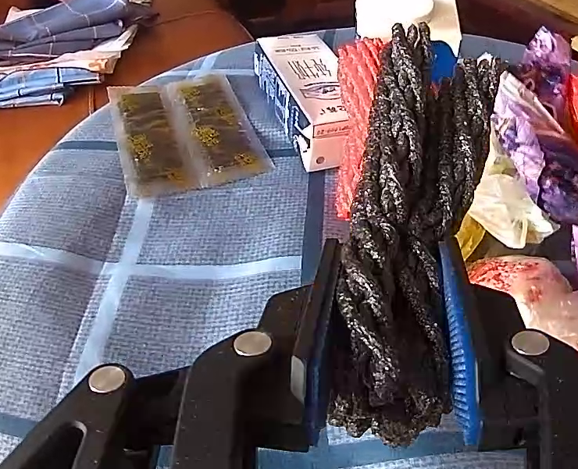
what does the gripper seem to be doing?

it seems to be gripping a bundle of black twisted rope-like strands over the table.

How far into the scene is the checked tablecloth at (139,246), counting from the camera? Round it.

That's 27 centimeters.

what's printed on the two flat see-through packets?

they have yellowish printed designs over their dark contents.

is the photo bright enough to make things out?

yes, it's well lit and the main objects are easy to see.

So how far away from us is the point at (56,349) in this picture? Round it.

22 centimeters from the camera.

